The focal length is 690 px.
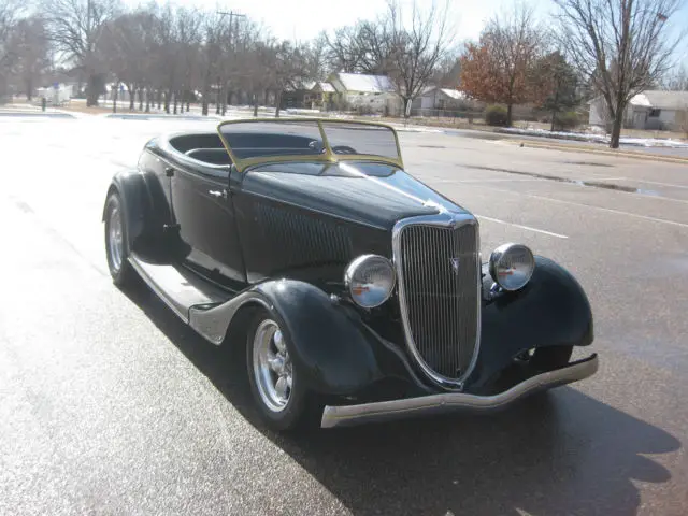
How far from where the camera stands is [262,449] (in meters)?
3.50

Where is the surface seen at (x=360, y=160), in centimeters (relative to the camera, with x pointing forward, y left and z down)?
(505, -12, -71)

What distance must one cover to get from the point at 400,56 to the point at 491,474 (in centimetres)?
5822

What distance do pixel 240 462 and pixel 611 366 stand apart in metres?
2.85

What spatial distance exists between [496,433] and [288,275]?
1.54 metres

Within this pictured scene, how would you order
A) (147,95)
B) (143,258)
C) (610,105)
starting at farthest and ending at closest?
1. (147,95)
2. (610,105)
3. (143,258)

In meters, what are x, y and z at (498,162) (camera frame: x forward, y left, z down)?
(22.66, -5.06, -3.12)

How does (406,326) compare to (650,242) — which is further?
(650,242)

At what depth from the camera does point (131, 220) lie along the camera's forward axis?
19.1 ft

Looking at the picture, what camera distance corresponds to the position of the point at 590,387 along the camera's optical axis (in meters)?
4.51

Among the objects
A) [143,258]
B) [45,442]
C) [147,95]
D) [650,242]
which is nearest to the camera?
[45,442]

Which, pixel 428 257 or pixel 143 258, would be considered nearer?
pixel 428 257

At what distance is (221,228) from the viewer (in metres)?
4.96

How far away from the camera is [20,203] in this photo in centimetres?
1007

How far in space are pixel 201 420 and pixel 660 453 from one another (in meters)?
2.47

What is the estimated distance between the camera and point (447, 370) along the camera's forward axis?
3.68 meters

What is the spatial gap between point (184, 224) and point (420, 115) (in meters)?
71.1

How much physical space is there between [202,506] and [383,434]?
1097 mm

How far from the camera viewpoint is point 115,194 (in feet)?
20.8

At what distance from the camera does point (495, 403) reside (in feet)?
11.2

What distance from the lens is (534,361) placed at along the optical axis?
414 cm

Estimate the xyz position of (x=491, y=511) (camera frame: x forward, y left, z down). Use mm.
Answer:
(3053, -653, 1118)
